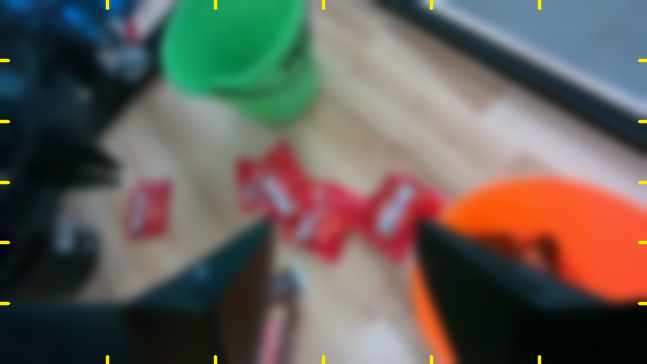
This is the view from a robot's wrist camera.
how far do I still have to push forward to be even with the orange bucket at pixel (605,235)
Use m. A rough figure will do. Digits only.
0.09

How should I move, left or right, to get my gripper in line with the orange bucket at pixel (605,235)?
right

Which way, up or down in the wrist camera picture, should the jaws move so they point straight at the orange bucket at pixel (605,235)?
down

